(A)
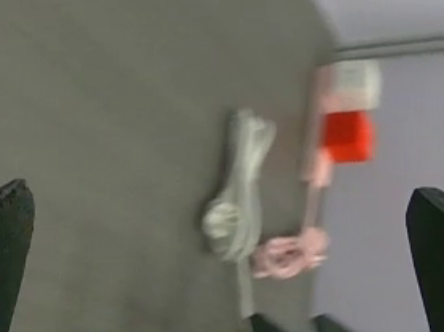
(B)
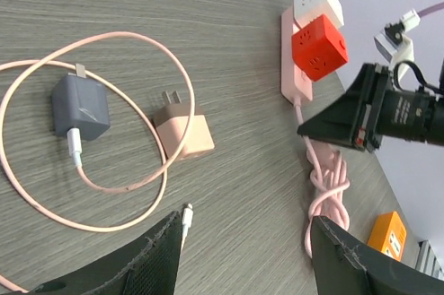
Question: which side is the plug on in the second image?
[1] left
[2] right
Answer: 2

